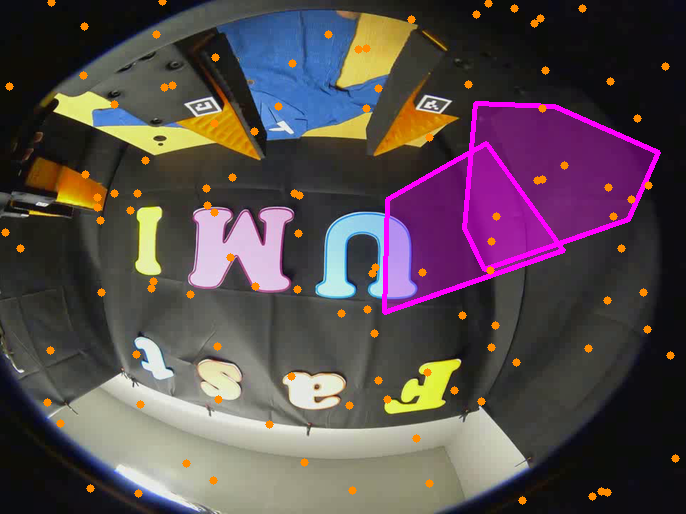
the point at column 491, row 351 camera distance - 0.74 m
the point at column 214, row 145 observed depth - 0.70 m
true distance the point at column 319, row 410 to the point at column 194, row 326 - 0.65 m
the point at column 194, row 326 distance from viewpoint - 0.71 m
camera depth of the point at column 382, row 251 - 0.75 m
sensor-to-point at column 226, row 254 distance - 0.71 m
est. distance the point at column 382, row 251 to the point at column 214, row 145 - 0.80 m
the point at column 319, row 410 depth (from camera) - 0.76 m
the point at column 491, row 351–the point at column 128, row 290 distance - 1.63 m
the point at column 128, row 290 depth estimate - 0.69 m
